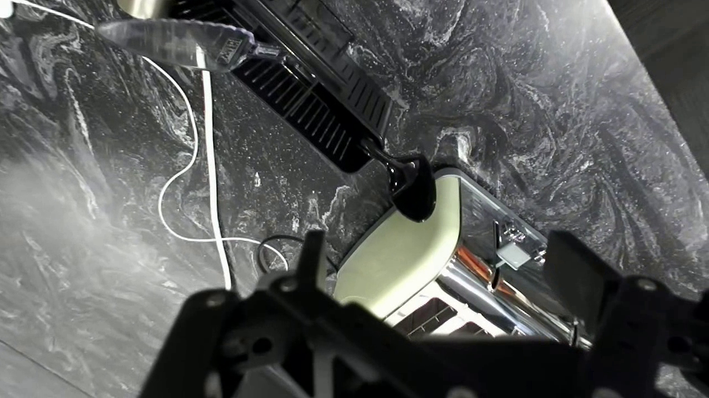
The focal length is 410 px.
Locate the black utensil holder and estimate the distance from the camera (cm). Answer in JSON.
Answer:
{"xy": [331, 121], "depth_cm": 40.1}

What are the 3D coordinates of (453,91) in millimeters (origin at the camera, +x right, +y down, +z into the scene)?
(117, -128, 484)

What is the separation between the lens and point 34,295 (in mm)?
836

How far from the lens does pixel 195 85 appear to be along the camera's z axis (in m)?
0.528

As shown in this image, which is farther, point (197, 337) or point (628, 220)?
point (628, 220)

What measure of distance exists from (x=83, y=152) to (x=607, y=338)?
70.7 centimetres

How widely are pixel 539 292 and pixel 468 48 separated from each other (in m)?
0.287

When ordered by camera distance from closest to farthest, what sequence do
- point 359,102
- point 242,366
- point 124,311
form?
point 242,366 → point 359,102 → point 124,311

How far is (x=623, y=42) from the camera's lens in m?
0.429

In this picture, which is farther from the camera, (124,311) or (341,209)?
(124,311)

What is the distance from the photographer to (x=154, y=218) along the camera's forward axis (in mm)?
668

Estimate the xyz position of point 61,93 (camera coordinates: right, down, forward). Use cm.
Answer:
(-40.1, -14.4, 56.3)

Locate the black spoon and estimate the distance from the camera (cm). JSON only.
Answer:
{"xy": [413, 188], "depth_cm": 38.9}

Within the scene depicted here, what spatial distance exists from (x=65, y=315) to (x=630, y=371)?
1.044 m

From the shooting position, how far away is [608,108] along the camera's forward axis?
0.468 meters

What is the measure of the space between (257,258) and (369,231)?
0.673 feet

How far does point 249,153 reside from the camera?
573mm

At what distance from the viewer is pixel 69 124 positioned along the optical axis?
59.0 cm

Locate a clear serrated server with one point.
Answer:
[182,46]

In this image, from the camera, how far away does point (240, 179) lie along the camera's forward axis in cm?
60.0
